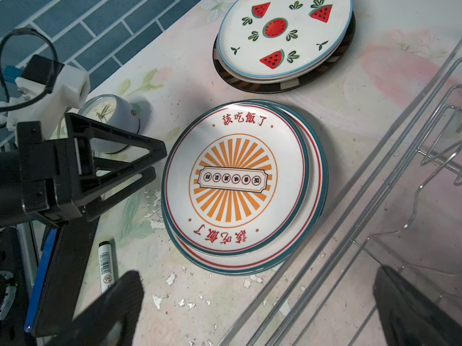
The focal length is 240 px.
Question: If the robot's other arm moved the plate at (285,25) into line with this gripper, toward which side of the image would it move it?
A. left
B. right
Answer: A. left

Question: Does pushing the gripper 6in ahead make its fingertips overshoot the plate at (285,25)?
A. No
B. Yes
Answer: A. No

